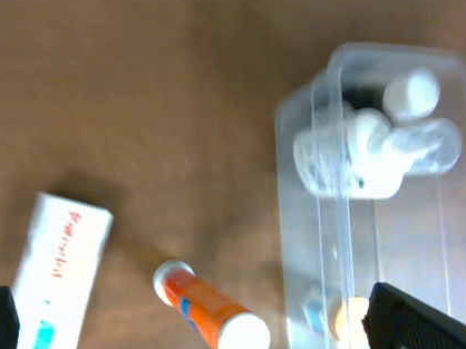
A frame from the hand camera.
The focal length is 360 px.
From where the fingers are now, what move reaches the orange tube at pixel x=232, y=328? Give all three directions.
Right 1.9 cm, then down 7.3 cm, then forward 5.6 cm

Horizontal alignment with the container at pixel x=408, y=239 requires moving which way, left or right?
Right

I need the approach-axis distance from the fingertips to the container at pixel x=408, y=239.
24.3 cm

Is the white box at pixel x=68, y=231 sitting left or right of the fingertips?
Left

How far away does the white box at pixel x=68, y=231 sit from the point where this was shot?
26.0 cm

